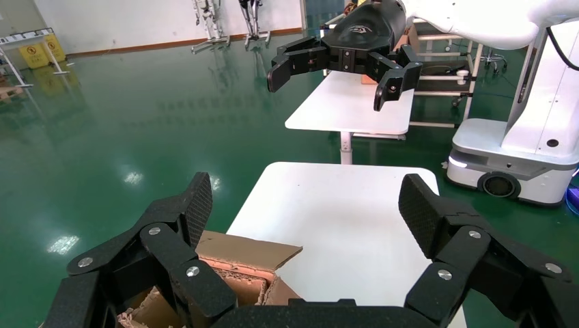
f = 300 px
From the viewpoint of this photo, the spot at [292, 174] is 1.06m away.
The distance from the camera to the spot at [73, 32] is 7.07m.
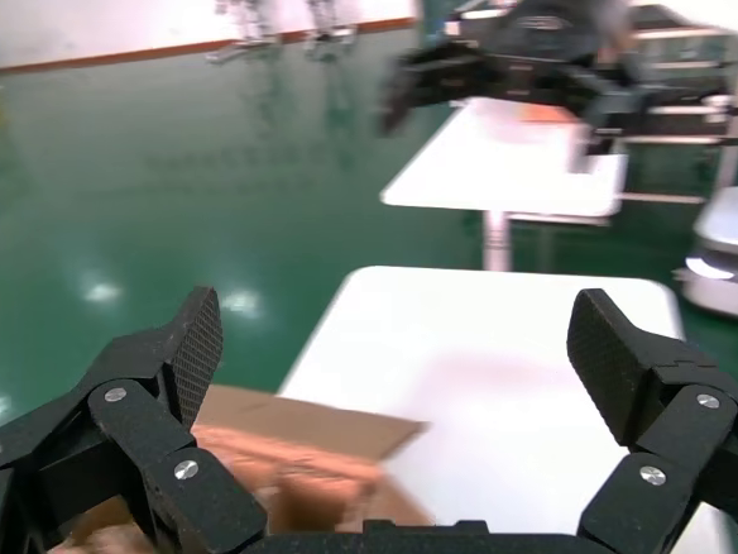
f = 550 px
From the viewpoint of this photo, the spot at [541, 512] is 0.68m away.
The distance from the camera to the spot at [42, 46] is 7.36m.
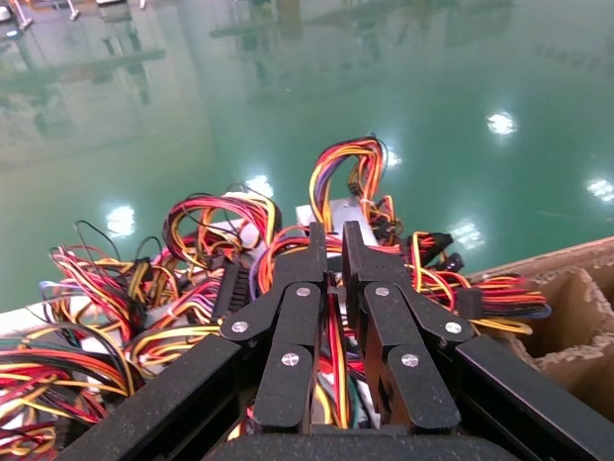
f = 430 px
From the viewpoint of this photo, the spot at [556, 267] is 0.46m away.
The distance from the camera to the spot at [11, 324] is 0.50m.
